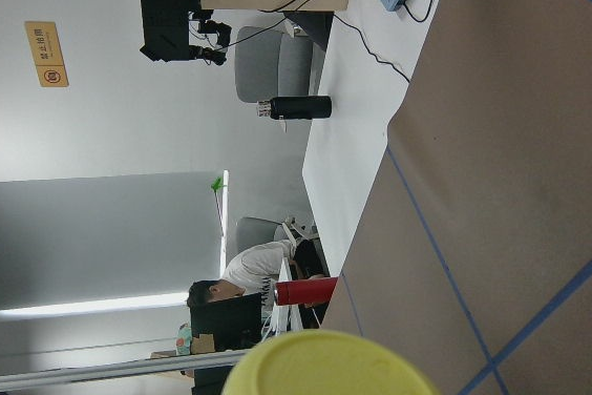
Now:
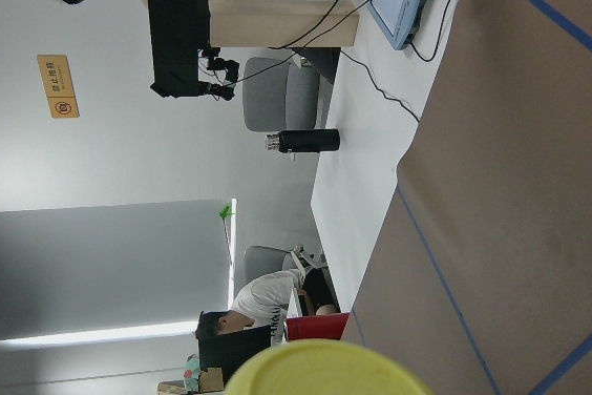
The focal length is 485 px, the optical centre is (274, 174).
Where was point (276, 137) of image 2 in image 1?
[268, 103]
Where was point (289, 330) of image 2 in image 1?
[278, 294]
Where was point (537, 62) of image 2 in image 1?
[529, 11]
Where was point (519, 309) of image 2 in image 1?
[504, 259]
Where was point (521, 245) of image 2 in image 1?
[508, 196]
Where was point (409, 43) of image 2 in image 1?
[403, 4]
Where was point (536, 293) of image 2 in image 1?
[522, 242]
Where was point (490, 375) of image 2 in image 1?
[475, 325]
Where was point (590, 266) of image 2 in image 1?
[575, 211]
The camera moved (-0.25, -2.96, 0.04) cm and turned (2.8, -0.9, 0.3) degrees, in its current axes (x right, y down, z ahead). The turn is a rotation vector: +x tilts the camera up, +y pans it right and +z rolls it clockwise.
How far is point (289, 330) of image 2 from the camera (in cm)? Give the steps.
Match in image 1: (278, 294)
Lens distortion: small
With the camera's turn undone = (278, 294) rotated by (-2.8, 0.9, -0.3) degrees = (286, 319)
Disparity in y = 319 − 330 = -11 px
Pixels from centre = 319 − 174 = 145 px
Depth = (focal length × move down − pixels from centre × move ahead) / disparity = (485 × (-2.96) − 145 × 0.04) / (-11) = (-1435.6 − 5.8) / (-11) = -1441.4 / (-11) = 131.0 cm
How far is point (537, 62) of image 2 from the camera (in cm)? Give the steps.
Match in image 1: (529, 11)
Lens distortion: small
With the camera's turn undone = (529, 11) rotated by (-2.8, 0.9, -0.3) degrees = (534, 34)
Disparity in y = 34 − 62 = -28 px
Pixels from centre = 34 − 174 = -140 px
Depth = (focal length × move down − pixels from centre × move ahead) / disparity = (485 × (-2.96) − (-140) × 0.04) / (-28) = (-1435.6 − (-5.6)) / (-28) = -1430 / (-28) = 51.1 cm
